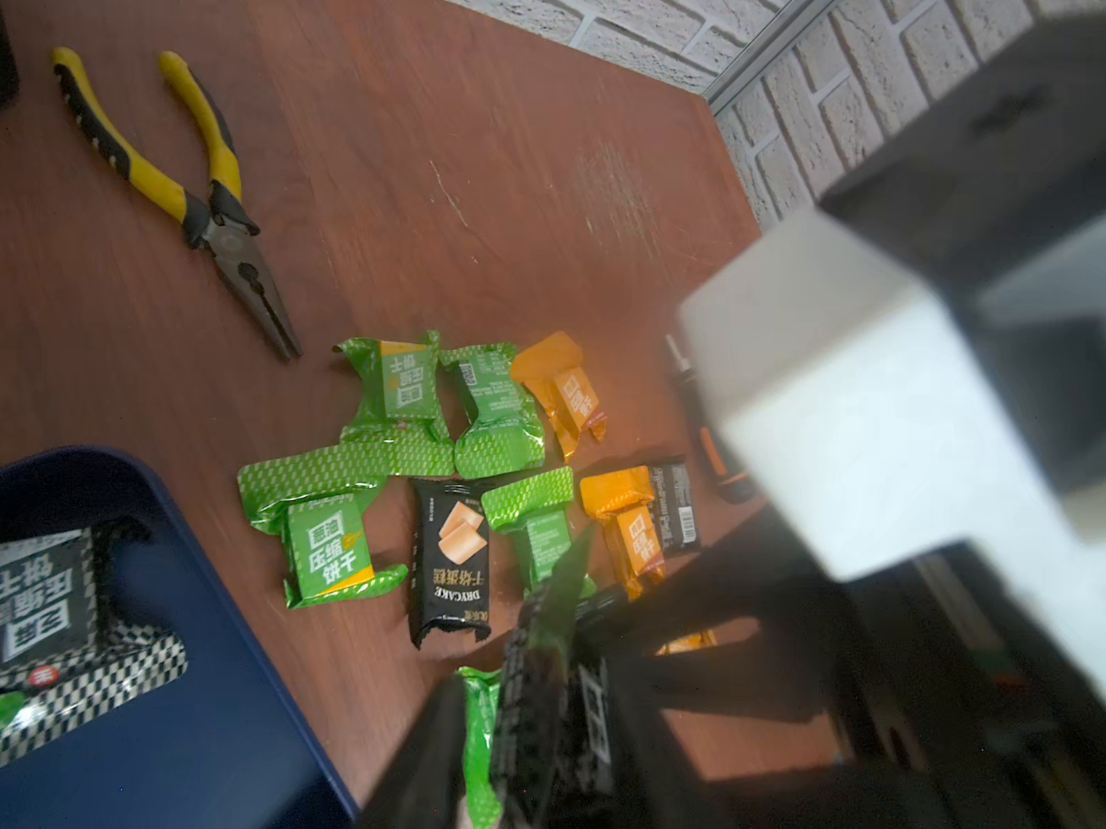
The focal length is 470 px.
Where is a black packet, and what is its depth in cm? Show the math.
Location: (451, 587)
Endpoints: (412, 564), (488, 564)
Apparent size = 488 - 412 = 76 px
Actual size ≈ 4.3 cm
Depth = focal length * actual size / apparent size = 470 * 4.3 / 76 = 26.6 cm
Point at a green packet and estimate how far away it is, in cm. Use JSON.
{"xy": [502, 444], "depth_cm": 29.7}
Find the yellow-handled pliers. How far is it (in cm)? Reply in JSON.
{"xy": [219, 227], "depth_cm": 23.9}
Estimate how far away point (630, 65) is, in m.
0.568
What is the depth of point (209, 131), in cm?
25.0
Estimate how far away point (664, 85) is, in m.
0.608
